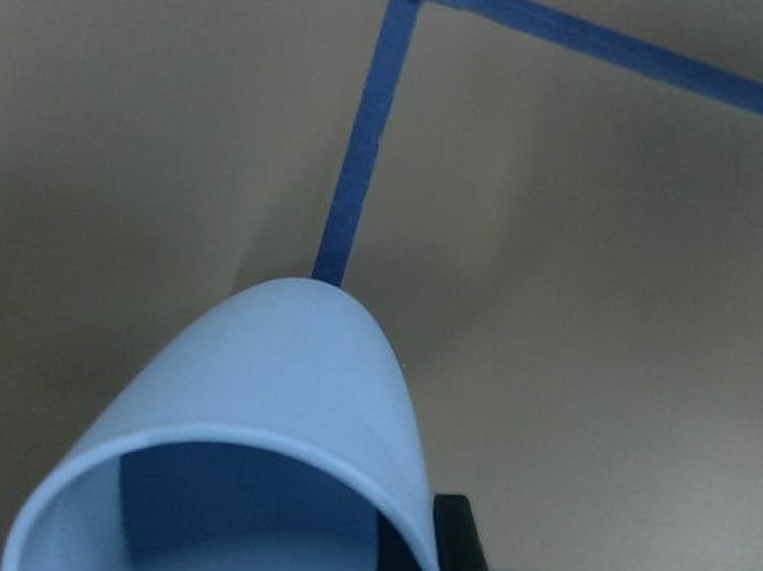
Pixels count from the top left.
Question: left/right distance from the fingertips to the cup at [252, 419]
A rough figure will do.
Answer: 3 cm to the left

